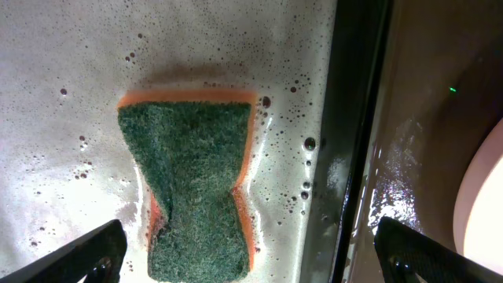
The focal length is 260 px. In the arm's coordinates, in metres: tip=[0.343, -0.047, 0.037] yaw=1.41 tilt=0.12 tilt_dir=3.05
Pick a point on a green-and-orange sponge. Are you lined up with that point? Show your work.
Green-and-orange sponge: pixel (196, 180)
Where the gripper would land: (251, 192)
Gap right in the image: about -0.022 m
Gap up in the image: about 0.015 m
Image right, in the arm's axes = (cos(yaw), sin(yaw)) = (cos(1.41), sin(1.41)) = (0.160, 0.987)
Image up, in the arm's axes = (-sin(yaw), cos(yaw)) = (-0.987, 0.160)
Move = gap right * image right + gap up * image up = -0.022 * (0.160, 0.987) + 0.015 * (-0.987, 0.160) = (-0.018, -0.019) m
New position = tip + move = (0.343, -0.047) + (-0.018, -0.019) = (0.325, -0.066) m
Distance to move = sqrt((-0.018)^2 + (-0.019)^2) = 0.026 m
Lined up (within 0.02 m)? 0.026 >= 0.02, so no
